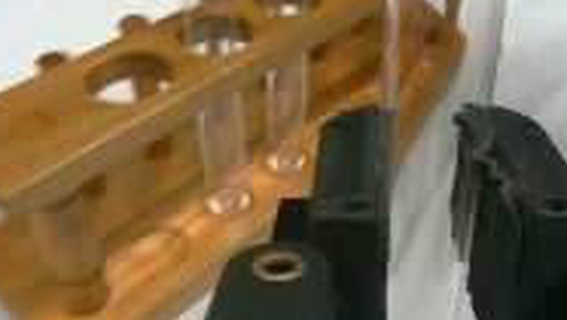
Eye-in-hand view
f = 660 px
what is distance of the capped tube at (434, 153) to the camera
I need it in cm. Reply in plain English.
The distance between the lens and the capped tube at (434, 153) is 7.6 centimeters.

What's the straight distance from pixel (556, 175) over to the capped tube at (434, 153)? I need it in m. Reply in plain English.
A string stretched from pixel (556, 175) to the capped tube at (434, 153) would measure 0.016 meters.

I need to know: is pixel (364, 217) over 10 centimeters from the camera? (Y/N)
N

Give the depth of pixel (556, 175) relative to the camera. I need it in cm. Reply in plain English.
Relative to the camera, pixel (556, 175) sits at a depth of 7.8 centimeters.

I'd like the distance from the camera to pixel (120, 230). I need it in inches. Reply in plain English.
Along the camera's viewing axis, pixel (120, 230) is 9.3 inches out.

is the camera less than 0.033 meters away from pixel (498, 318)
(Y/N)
N

